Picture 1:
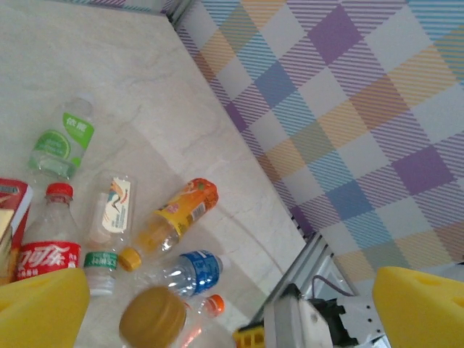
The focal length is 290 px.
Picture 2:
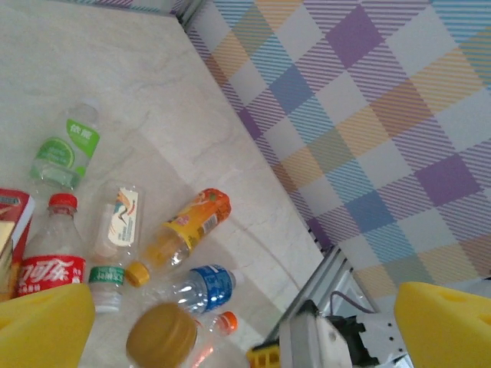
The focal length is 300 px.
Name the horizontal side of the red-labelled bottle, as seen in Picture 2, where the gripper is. Right.
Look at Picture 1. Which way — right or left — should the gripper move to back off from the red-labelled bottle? Right.
